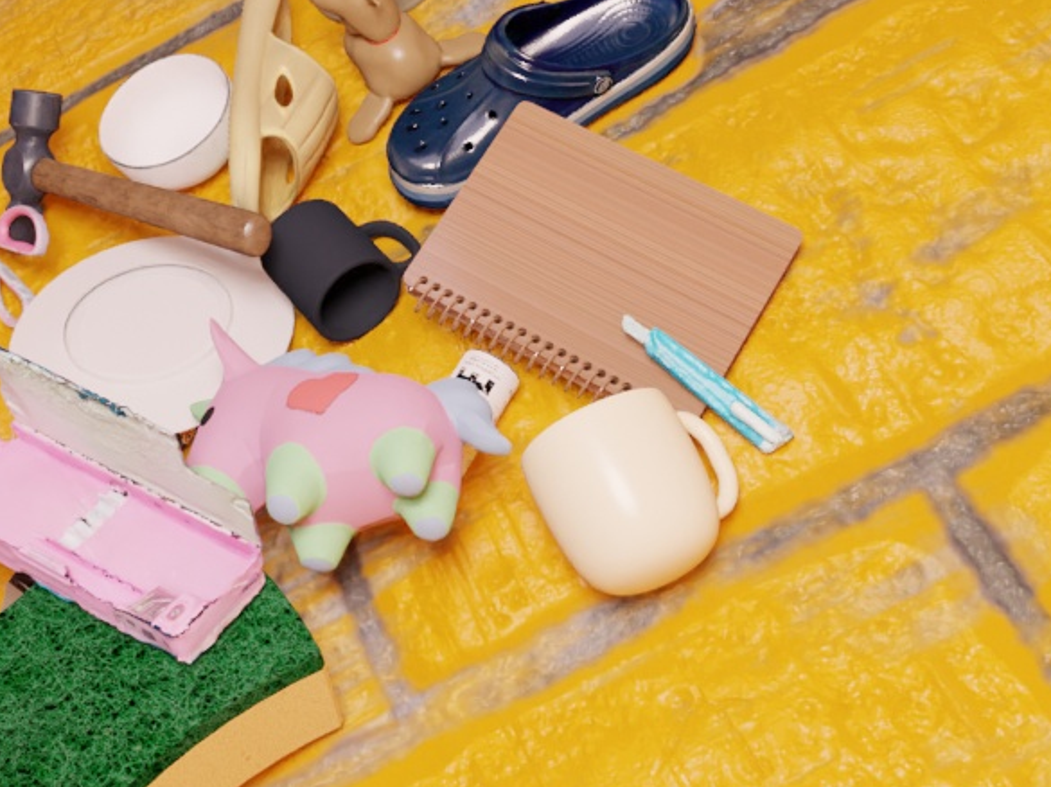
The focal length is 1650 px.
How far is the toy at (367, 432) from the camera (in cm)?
102.4
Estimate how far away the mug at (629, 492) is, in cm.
96.3
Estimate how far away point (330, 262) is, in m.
1.130
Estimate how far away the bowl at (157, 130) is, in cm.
130.0
